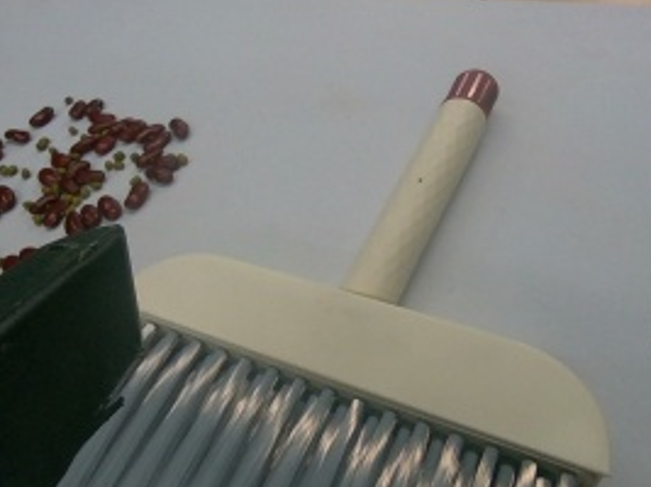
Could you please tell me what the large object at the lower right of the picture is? It is a cream-coloured hand brush with a handle and thick grey bristles.
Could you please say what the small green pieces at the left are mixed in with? Dark red beans
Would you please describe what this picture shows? A cream hand brush lies on a pale surface beside a scattering of dark red beans and small green pieces, with a dark green object at the lower left edge.
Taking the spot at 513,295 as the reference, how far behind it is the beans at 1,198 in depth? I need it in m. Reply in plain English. The difference in camera distance, the beans at 1,198 minus the spot at 513,295, is 0.080 m.
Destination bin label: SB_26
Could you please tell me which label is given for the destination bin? SB_26
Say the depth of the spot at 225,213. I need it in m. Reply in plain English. Measured from the camera, the spot at 225,213 is 0.237 m away.
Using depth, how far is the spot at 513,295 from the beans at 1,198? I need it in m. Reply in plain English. The distance of the spot at 513,295 from the beans at 1,198 is about 0.240 m.
